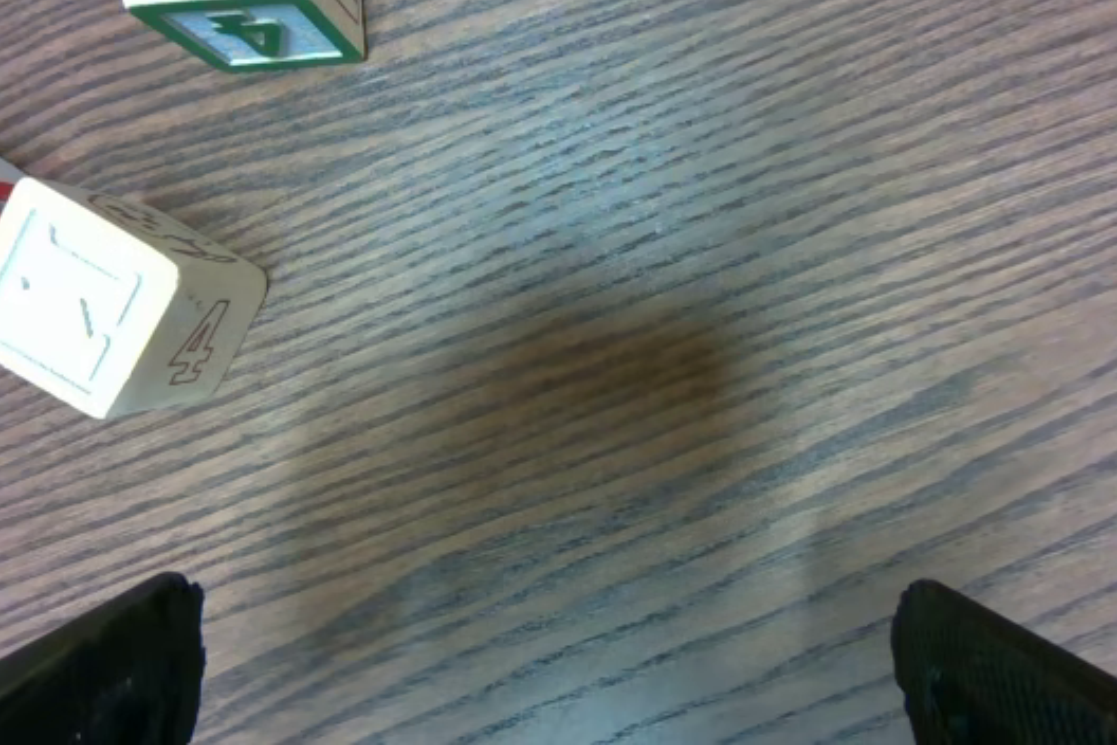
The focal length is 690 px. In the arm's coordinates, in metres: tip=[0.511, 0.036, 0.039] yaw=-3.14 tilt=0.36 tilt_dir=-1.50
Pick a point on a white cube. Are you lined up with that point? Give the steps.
White cube: at (113, 301)
Going straight down, the gripper lands at: (570, 519)
Gap right in the picture ≈ -0.073 m
Gap up in the picture ≈ 0.043 m
Picture right, in the arm's axes = (cos(yaw), sin(yaw)) = (cos(-3.14), sin(-3.14)) = (-1.000, -0.002)
Picture up, in the arm's axes = (-sin(yaw), cos(yaw)) = (0.002, -1.000)
Move = gap right × picture right + gap up × picture up = -0.073 × (-1.000, -0.002) + 0.043 × (0.002, -1.000) = (0.073, -0.043) m
Target = tip + move = (0.511, 0.036) + (0.073, -0.043) = (0.584, -0.007) m
Distance to move = √(0.073² + (-0.043)²) = 0.085 m
Lined up (within 0.02 m)? 0.085 ≥ 0.02, so no
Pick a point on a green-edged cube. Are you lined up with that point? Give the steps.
Green-edged cube: at (259, 26)
Going straight down, the gripper lands at: (570, 519)
Gap right in the picture ≈ -0.054 m
Gap up in the picture ≈ 0.090 m
Picture right, in the arm's axes = (cos(yaw), sin(yaw)) = (cos(-3.14), sin(-3.14)) = (-1.000, -0.002)
Picture up, in the arm's axes = (-sin(yaw), cos(yaw)) = (0.002, -1.000)
Move = gap right × picture right + gap up × picture up = -0.054 × (-1.000, -0.002) + 0.090 × (0.002, -1.000) = (0.054, -0.090) m
Target = tip + move = (0.511, 0.036) + (0.054, -0.090) = (0.565, -0.054) m
Distance to move = √(0.054² + (-0.090)²) = 0.105 m
Lined up (within 0.02 m)? 0.105 ≥ 0.02, so no
